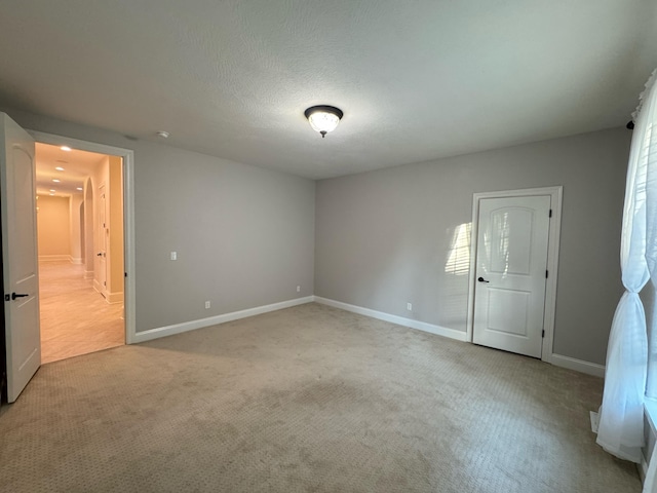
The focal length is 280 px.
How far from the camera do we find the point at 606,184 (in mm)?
2982

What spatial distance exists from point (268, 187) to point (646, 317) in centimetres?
493

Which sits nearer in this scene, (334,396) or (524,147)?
(334,396)

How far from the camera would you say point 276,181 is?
5262 millimetres

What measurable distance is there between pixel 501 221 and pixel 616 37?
2311mm

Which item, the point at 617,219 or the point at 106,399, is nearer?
the point at 106,399

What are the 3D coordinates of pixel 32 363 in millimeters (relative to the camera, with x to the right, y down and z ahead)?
(-2922, 1149, 2736)

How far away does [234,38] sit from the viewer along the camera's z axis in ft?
5.55

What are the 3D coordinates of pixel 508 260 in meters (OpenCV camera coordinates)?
(2.35, 0.18, 3.62)

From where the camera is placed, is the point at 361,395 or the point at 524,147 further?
the point at 524,147

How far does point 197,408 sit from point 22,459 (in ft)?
3.36

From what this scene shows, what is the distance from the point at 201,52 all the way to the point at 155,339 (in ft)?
11.7

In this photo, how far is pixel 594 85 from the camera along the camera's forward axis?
2133mm

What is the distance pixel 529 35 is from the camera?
161 cm

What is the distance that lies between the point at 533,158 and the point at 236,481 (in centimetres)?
434

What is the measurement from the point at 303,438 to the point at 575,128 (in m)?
3.99

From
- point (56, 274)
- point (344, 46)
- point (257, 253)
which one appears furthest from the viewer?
point (56, 274)

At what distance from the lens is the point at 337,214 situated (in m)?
5.62

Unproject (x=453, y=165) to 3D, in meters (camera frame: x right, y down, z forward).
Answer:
(1.83, -1.18, 4.07)

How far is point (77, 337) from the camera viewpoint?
12.4ft

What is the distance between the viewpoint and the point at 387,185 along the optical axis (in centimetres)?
481

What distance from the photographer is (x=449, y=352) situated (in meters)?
3.60

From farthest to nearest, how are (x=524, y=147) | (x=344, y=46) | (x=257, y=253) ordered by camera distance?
(x=257, y=253), (x=524, y=147), (x=344, y=46)
